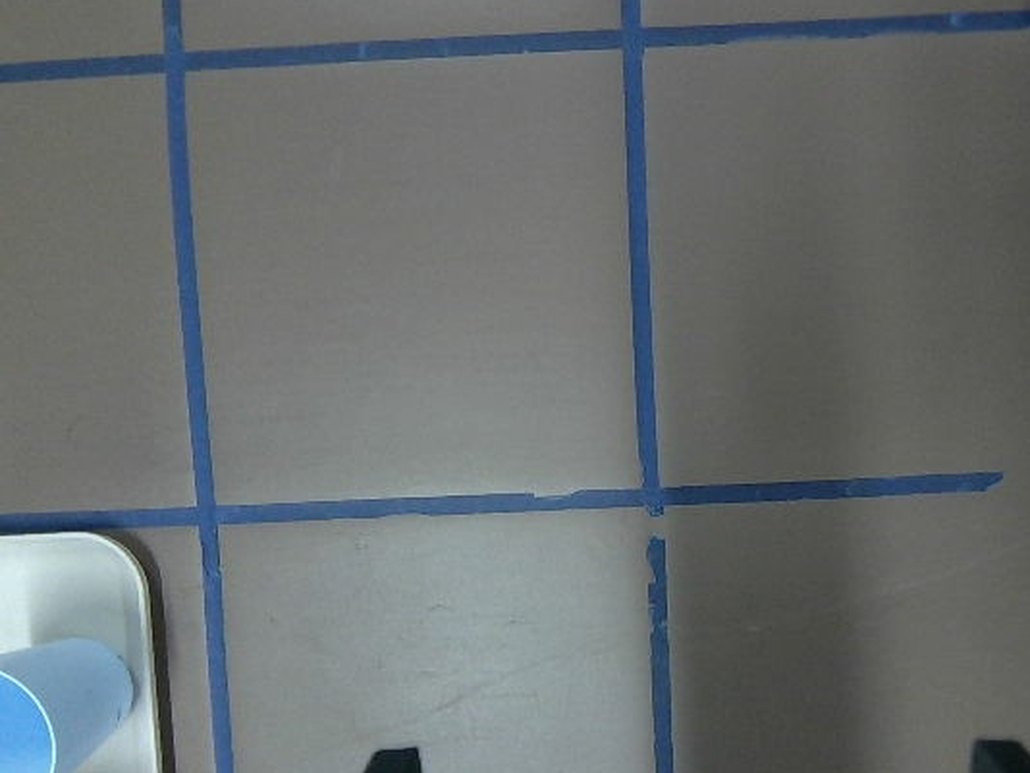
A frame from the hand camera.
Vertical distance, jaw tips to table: 0.318 metres
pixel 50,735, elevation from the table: 0.081 metres
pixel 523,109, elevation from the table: 0.000 metres
